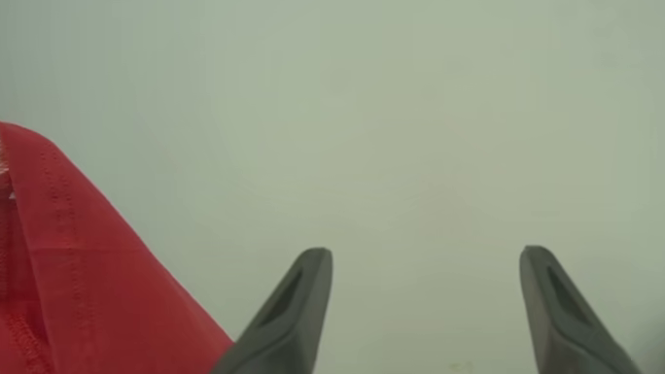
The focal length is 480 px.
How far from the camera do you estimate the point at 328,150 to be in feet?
1.995

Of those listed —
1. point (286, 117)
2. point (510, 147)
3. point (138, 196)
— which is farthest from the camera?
point (138, 196)

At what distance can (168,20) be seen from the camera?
632 mm

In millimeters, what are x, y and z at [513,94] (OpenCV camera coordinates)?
(201, -106, 513)

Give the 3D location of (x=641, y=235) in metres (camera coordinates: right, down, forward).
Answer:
(0.363, 0.053, 0.494)

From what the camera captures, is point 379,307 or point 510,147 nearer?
point 510,147

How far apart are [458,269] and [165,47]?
0.446m

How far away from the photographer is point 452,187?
1.854 ft

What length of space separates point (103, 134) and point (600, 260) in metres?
0.663

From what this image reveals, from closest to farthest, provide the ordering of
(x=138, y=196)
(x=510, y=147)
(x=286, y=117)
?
(x=510, y=147) → (x=286, y=117) → (x=138, y=196)

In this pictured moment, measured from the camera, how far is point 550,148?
1.680 ft

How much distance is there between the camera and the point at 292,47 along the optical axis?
23.21 inches

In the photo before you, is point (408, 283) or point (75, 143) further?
point (75, 143)

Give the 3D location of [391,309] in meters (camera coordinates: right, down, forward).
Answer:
(0.079, 0.167, 0.636)

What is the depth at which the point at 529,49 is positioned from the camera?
49.7 cm

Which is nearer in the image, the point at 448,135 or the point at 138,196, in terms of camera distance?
the point at 448,135

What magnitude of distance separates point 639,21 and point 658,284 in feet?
1.004

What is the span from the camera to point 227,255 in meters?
0.699

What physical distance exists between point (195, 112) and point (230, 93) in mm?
55

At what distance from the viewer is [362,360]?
67.5cm

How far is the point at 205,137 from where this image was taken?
660 mm

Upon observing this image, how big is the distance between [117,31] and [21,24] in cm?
13.5

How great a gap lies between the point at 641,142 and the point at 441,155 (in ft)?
0.746
